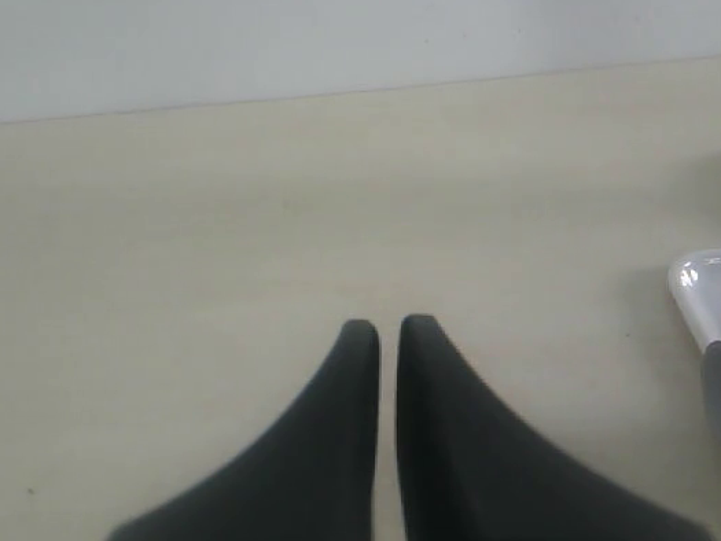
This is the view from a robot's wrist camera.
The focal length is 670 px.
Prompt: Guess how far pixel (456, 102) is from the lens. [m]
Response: 0.626 m.

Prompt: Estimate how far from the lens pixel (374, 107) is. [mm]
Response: 638 mm.

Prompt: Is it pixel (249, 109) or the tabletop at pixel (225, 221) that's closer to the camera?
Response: The tabletop at pixel (225, 221).

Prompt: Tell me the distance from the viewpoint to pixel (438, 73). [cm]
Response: 65.6 cm.

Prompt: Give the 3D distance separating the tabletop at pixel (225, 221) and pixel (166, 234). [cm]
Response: 4.2 cm.

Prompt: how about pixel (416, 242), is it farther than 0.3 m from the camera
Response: Yes.

